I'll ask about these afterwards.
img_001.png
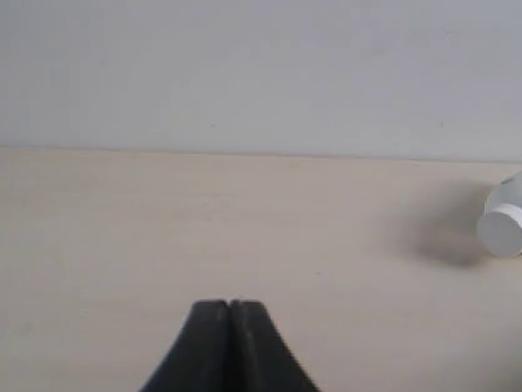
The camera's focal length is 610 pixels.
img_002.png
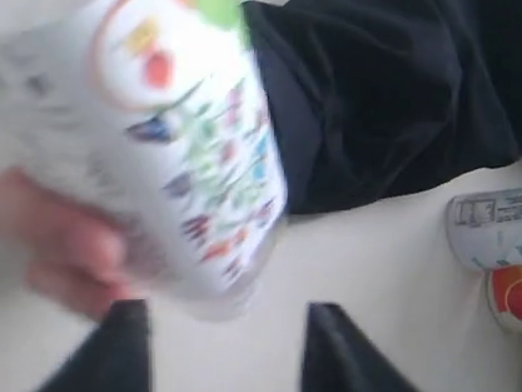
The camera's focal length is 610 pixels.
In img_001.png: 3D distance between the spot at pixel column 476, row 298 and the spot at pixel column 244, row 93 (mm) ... 322
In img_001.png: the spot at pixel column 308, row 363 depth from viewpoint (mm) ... 413
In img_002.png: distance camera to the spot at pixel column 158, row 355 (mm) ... 312
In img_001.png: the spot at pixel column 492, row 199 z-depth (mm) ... 529
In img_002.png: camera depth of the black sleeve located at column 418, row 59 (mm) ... 325
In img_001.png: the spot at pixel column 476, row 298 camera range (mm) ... 485
